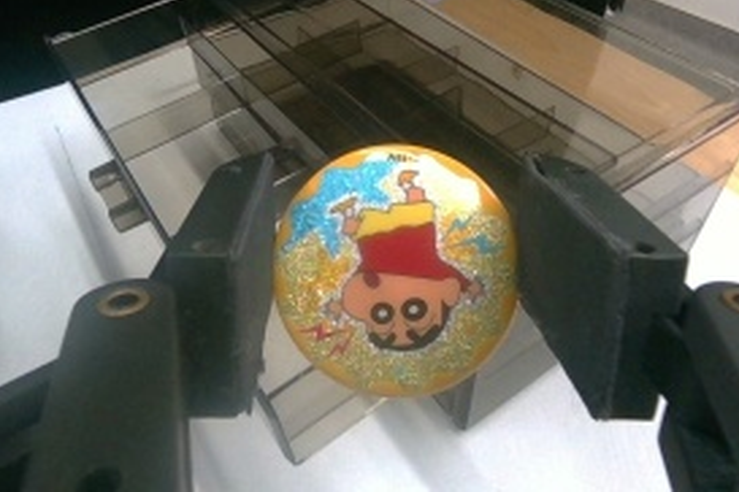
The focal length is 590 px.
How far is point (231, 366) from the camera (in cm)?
7.5
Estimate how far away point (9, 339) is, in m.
0.27
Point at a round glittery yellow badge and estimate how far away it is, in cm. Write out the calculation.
Location: (396, 282)
Edges: (395, 147), (395, 396)
Span in the image = 396 − 147 = 249 px
Actual span ≈ 3.7 cm
Depth = focal length × actual span / span in the image = 590 × 3.7 / 249 = 8.8 cm
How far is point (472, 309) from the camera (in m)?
0.09
